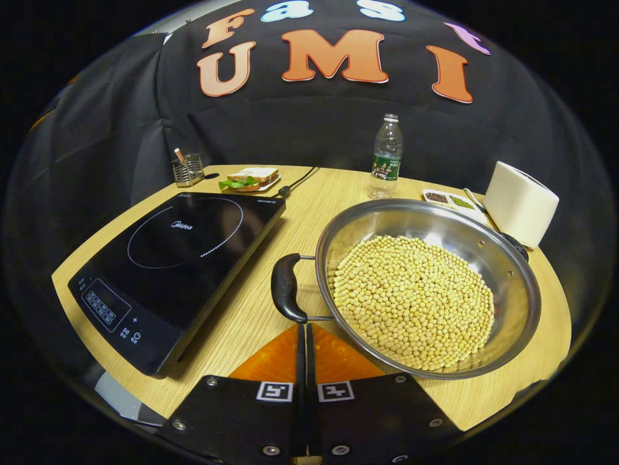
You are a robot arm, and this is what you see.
Input: Do you think the point at column 412, row 306 or the point at column 222, row 204 is closer to the camera?
1: the point at column 412, row 306
2: the point at column 222, row 204
Output: 1: the point at column 412, row 306
Input: The point at column 143, row 281 is how far from the camera?
1: 33 centimetres
2: 17 centimetres
Output: 2: 17 centimetres
Input: Camera distance of the point at column 204, row 177?
1: 102 centimetres
2: 18 centimetres
3: 32 centimetres
4: 57 centimetres
Output: 4: 57 centimetres
Input: Find which of the point at column 261, row 110 and the point at column 476, row 284 lies farther from the camera.
1: the point at column 476, row 284
2: the point at column 261, row 110
Output: 2: the point at column 261, row 110
Input: Compute the depth of the point at column 232, row 116 in camera coordinates.
1: 64 centimetres
2: 31 centimetres
Output: 1: 64 centimetres
